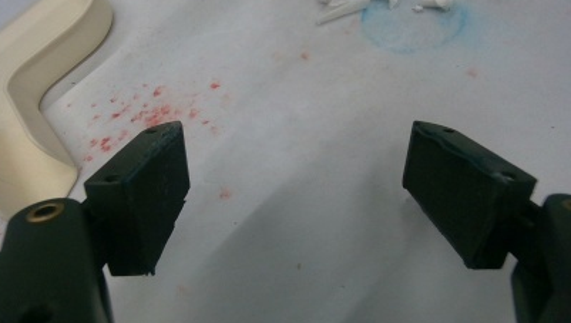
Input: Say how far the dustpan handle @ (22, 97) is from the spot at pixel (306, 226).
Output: Straight line: 16.6 centimetres.
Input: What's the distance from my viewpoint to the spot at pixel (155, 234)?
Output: About 8.3 centimetres from the camera.
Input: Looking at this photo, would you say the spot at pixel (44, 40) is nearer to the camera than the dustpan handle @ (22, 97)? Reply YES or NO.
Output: NO.
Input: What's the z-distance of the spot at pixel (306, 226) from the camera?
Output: Somewhere near 11.2 centimetres.
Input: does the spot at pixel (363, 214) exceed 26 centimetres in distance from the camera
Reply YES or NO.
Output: NO.
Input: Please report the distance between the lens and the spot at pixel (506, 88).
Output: That's 11.9 centimetres.
